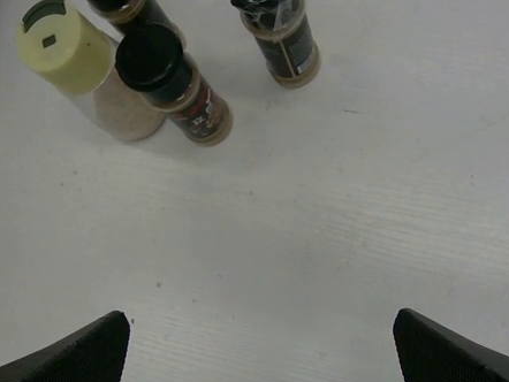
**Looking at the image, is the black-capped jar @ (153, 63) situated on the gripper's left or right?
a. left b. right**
a

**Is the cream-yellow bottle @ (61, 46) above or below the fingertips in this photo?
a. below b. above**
b

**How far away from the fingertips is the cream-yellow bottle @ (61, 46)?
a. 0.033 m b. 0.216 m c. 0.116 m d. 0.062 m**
b

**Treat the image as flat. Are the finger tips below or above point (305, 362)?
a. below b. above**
b

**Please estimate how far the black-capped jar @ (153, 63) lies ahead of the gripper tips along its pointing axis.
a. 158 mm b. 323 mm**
a

